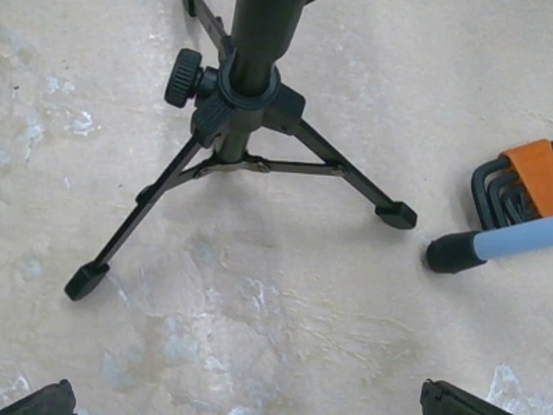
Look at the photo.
**Question:** Depth estimate for the point at (x=237, y=392), please. Spell it out.
**Answer:** twenty-eight centimetres

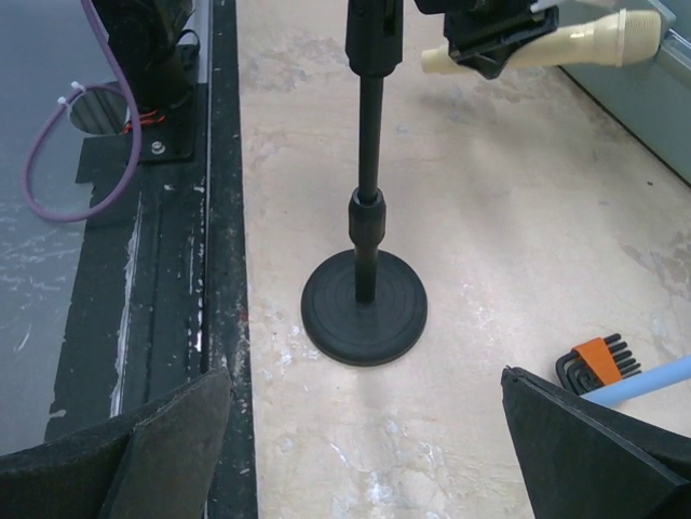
**Question:** Depth estimate for the point at (x=319, y=240), please. Spell it out.
**Answer:** forty-six centimetres

